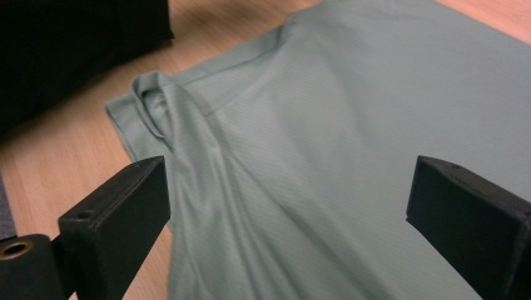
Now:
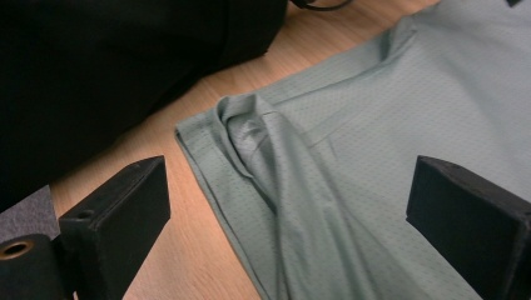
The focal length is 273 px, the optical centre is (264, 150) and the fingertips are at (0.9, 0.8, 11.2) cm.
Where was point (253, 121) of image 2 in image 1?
[160, 94]
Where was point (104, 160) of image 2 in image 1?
[44, 132]
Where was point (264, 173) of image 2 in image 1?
[169, 131]
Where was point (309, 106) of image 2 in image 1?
[212, 84]
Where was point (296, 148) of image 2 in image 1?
[190, 109]
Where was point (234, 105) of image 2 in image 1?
[145, 81]
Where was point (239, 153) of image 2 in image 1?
[153, 119]
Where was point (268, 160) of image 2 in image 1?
[171, 121]
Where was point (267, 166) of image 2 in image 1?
[170, 126]
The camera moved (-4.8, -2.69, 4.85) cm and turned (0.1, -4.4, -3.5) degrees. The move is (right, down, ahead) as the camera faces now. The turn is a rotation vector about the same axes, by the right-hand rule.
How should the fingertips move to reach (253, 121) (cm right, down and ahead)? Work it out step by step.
In image 1: (160, 94)
Lens distortion: small
With the camera's turn undone = (160, 94) rotated by (-0.1, 4.4, 3.5) degrees = (187, 90)
Disparity in x = 187 - 253 = -66 px
Pixels from centre = 187 - 264 = -77 px
Depth = (focal length * move right - pixels from centre * move ahead) / disparity = (273 * (-4.8) - (-77) * 4.85) / (-66) = (-1310.4 - (-373.45)) / (-66) = -936.95 / (-66) = 14.2 cm
Right of the camera = (x - centre x) * depth / focal length = (253 - 264) * 14.2 / 273 = -0.6 cm
Down from the camera = (y - centre y) * depth / focal length = (121 - 150) * 14.2 / 273 = -1.5 cm
From the fingertips = (right, down, depth) - fingertips = (-0.6, -1.5, 14.2) - (0.9, 0.8, 11.2) = (-1.5, -2.3, 3.0) cm
Between the fingers? no
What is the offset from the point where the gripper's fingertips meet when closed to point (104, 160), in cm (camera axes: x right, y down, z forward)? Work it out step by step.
In image 1: (44, 132)
Lens distortion: small
With the camera's turn undone = (44, 132) rotated by (-0.1, 4.4, 3.5) degrees = (78, 121)
Disparity in y = 121 - 160 = -39 px
Pixels from centre = 121 - 150 = -29 px
Depth = (focal length * move down - pixels from centre * move ahead) / disparity = (273 * (-2.69) - (-29) * 4.85) / (-39) = (-734.37 - (-140.65)) / (-39) = -593.72 / (-39) = 15.2 cm
Right of the camera = (x - centre x) * depth / focal length = (104 - 264) * 15.2 / 273 = -8.9 cm
Down from the camera = (y - centre y) * depth / focal length = (160 - 150) * 15.2 / 273 = 0.6 cm
From the fingertips = (right, down, depth) - fingertips = (-8.9, 0.6, 15.2) - (0.9, 0.8, 11.2) = (-9.8, -0.2, 4.0) cm
Between the fingers? no
